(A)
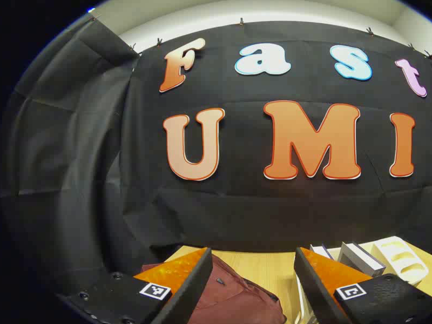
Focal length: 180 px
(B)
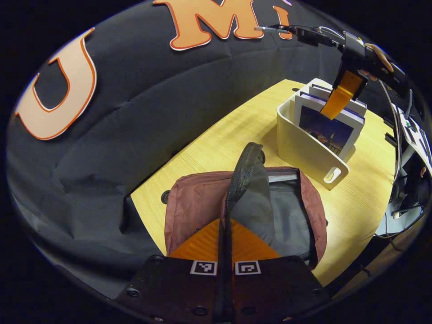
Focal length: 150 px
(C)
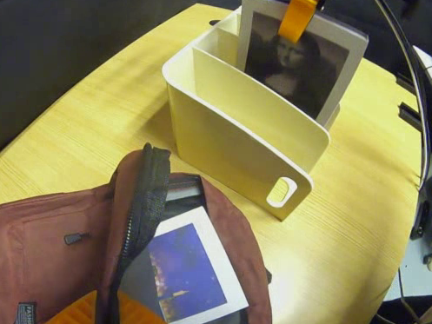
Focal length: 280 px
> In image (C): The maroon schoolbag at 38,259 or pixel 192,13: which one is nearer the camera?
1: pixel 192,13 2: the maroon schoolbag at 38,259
2
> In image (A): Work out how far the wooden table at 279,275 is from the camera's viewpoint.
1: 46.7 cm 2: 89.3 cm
1
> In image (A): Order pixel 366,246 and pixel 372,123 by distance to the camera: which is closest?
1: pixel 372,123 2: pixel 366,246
2
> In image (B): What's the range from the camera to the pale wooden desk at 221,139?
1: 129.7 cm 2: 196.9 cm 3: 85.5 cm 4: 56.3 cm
4
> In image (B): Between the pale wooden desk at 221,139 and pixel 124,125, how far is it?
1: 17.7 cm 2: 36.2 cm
2
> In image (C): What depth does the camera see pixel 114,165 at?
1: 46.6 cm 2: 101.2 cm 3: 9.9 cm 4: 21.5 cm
1
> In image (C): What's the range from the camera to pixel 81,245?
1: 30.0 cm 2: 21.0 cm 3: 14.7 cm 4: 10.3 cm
1
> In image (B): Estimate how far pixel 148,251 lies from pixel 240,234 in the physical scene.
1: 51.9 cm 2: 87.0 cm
1
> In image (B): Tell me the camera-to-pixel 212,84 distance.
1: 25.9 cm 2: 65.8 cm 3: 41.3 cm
3
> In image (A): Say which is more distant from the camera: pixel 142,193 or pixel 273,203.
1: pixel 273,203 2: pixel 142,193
2
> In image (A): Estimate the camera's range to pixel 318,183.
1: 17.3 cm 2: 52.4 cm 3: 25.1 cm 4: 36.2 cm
2
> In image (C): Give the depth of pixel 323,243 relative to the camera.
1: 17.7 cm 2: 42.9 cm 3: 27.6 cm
2
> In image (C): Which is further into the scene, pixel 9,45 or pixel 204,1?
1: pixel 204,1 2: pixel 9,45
1
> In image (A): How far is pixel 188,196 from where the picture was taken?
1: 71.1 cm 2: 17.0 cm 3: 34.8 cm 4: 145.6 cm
1
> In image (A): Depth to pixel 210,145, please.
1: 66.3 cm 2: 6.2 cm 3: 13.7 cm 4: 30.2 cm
1
